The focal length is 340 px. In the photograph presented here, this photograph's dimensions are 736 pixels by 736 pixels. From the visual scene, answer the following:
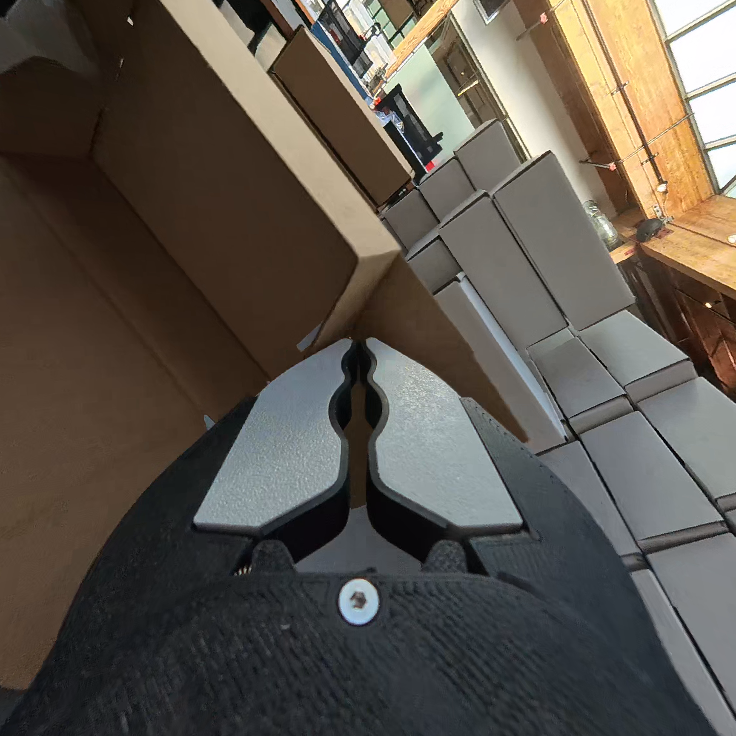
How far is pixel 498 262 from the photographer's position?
33.3cm

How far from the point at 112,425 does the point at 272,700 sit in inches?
4.60

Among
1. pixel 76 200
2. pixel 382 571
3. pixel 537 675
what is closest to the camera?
pixel 537 675

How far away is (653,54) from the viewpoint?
4767 millimetres

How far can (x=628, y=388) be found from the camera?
1.054ft

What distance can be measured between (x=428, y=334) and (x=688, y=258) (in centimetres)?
667.7

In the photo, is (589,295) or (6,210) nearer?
(6,210)

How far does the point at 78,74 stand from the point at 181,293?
9.4cm

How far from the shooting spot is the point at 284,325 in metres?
0.165

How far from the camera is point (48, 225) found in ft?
0.471

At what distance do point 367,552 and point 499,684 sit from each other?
0.252 meters

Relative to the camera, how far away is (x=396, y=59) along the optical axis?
482.2 centimetres

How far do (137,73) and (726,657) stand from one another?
418 mm

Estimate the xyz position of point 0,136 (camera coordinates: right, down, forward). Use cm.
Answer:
(-15.5, -9.8, 13.8)

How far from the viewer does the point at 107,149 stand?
6.54 inches

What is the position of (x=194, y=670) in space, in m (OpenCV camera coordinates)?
(-0.022, 0.038, 0.043)

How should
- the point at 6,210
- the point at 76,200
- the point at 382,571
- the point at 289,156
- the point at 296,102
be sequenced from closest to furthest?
the point at 289,156 → the point at 6,210 → the point at 76,200 → the point at 382,571 → the point at 296,102

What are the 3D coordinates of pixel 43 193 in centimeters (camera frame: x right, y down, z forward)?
(-14.6, -7.8, 14.8)

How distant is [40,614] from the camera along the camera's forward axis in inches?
3.57

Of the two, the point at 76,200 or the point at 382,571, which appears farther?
the point at 382,571

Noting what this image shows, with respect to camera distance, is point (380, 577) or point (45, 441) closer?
point (380, 577)

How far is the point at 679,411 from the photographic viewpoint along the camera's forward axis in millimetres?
294
